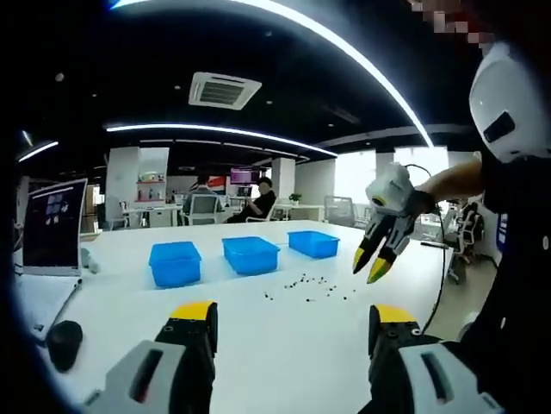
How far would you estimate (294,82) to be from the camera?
1971 mm

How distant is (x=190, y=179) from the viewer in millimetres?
4523

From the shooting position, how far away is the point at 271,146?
14.824 feet

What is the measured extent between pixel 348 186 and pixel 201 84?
428.9 centimetres

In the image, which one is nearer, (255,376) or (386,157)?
(255,376)

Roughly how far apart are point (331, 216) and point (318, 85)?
192.5 centimetres

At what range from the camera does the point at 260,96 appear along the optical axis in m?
2.326

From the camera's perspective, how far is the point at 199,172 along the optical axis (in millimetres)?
4534

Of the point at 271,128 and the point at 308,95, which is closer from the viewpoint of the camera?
the point at 308,95

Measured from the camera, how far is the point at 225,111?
2737mm

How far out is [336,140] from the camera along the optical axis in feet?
13.483

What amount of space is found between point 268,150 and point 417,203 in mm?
4792

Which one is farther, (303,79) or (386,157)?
(386,157)

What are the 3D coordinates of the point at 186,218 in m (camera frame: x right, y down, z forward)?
(-1.622, -0.059, 2.574)

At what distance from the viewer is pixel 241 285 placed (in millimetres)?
353

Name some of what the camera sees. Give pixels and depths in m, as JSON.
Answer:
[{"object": "resistors", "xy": [307, 280], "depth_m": 0.390}]

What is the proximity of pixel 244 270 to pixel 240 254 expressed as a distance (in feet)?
0.130

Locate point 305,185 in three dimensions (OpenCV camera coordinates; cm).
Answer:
(51.2, -108.4, 531.9)
